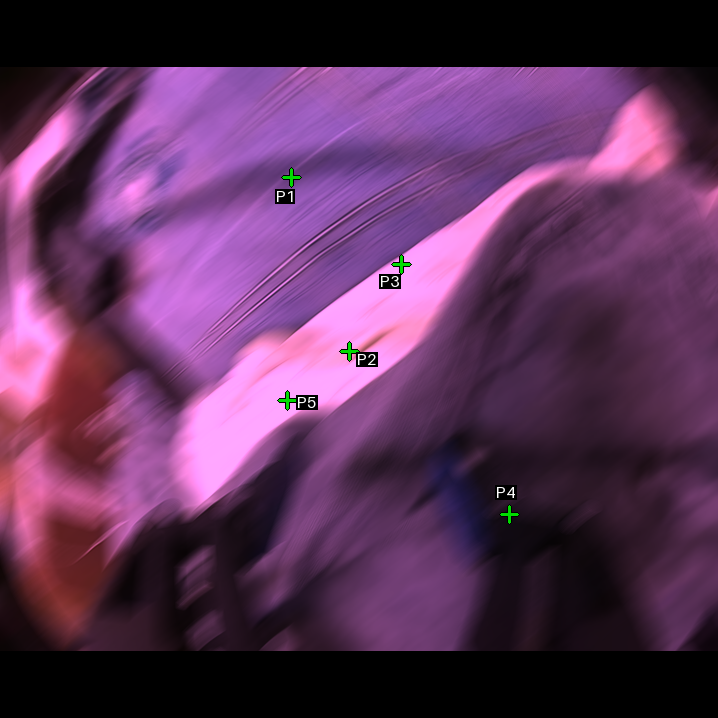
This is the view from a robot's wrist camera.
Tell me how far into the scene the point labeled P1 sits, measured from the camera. Around 19.8 centimetres
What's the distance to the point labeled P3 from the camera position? Around 24.1 centimetres
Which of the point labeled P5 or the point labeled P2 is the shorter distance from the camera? The point labeled P2
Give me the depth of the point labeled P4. Around 6.6 centimetres
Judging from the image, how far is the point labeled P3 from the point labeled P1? Around 13.3 centimetres
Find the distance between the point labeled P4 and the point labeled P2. Around 20.6 centimetres
